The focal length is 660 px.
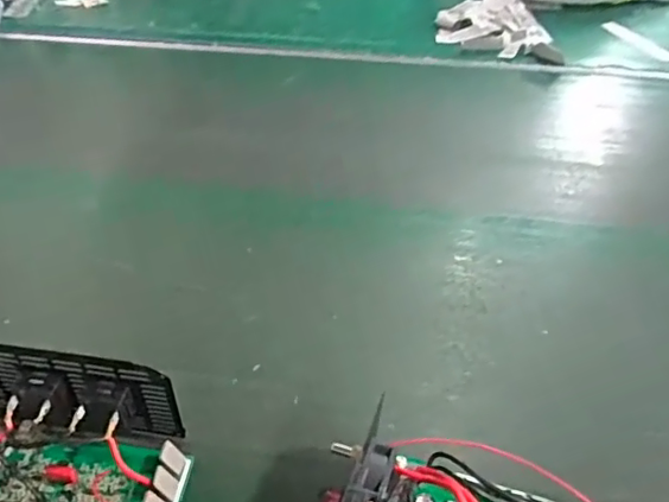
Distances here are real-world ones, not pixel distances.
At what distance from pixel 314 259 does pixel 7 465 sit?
1.883ft

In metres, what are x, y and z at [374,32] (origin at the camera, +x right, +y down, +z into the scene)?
(0.060, -0.353, 1.163)

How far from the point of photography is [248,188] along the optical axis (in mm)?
1042

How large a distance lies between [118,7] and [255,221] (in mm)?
506

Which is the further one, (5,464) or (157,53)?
(157,53)

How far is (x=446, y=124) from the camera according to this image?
1034 mm

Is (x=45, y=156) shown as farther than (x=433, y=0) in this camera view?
No

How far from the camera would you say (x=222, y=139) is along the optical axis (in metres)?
1.058

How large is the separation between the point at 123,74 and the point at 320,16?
0.358 m

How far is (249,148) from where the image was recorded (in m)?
1.042

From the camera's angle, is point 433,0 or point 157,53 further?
point 433,0

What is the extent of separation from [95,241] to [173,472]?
68.1 centimetres

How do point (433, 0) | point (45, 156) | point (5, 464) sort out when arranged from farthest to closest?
1. point (433, 0)
2. point (45, 156)
3. point (5, 464)

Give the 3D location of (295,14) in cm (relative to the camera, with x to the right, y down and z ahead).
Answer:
(-7.3, -40.3, 122.1)

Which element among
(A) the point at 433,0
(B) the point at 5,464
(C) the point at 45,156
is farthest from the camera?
(A) the point at 433,0

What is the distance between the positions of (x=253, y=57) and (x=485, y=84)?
349mm

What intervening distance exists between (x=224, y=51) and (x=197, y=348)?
0.469m

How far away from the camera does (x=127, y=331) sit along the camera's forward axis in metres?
1.061

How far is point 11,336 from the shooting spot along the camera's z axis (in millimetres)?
1018

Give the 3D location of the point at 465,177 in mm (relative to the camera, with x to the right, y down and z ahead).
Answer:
(198, -107, 1063)

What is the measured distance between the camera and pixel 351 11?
1.228 meters

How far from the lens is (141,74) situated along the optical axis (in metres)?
1.090

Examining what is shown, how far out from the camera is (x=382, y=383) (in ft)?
3.061
